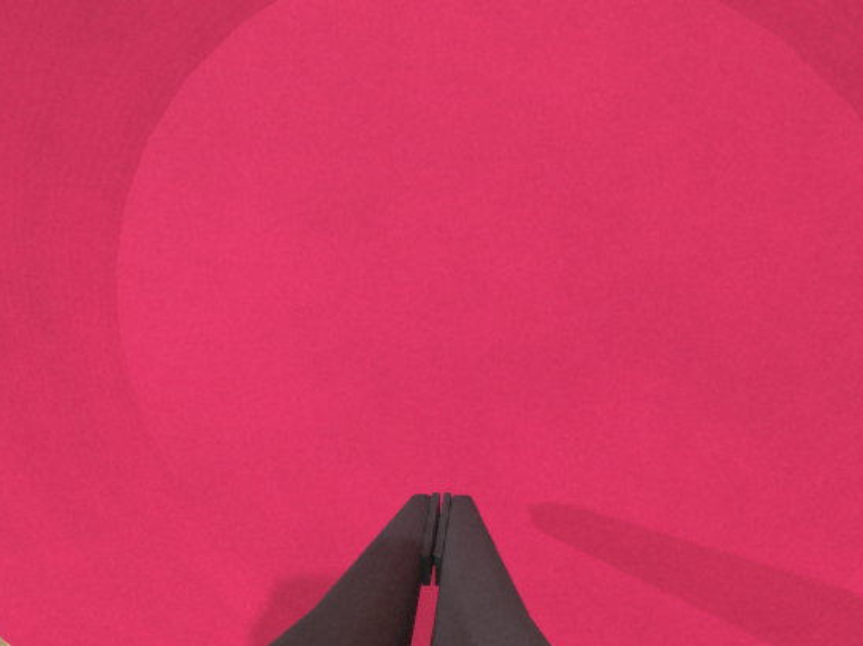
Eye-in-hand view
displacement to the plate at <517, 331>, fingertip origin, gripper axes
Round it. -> right: 0.01 m, up: 0.03 m and forward: 0.00 m
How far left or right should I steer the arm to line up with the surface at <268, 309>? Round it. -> left: 0.03 m
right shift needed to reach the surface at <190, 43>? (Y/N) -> N
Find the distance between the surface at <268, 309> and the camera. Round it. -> 0.11 m
